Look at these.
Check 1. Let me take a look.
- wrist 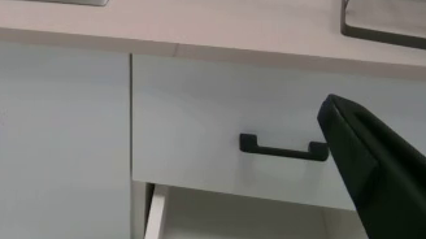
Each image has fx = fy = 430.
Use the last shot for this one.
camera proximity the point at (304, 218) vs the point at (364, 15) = the point at (364, 15)
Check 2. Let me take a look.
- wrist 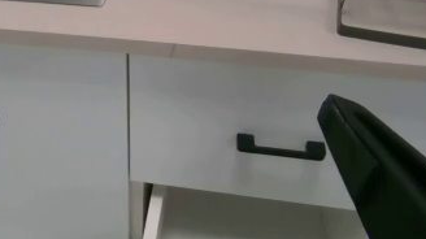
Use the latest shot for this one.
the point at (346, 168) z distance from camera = 0.126 meters
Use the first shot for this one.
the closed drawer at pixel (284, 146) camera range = 0.544 meters
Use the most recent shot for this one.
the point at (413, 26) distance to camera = 0.513 meters
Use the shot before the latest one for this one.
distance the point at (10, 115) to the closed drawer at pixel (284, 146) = 0.353 meters
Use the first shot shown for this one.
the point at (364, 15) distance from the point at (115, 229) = 0.460 meters
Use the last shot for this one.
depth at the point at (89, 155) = 0.563 meters
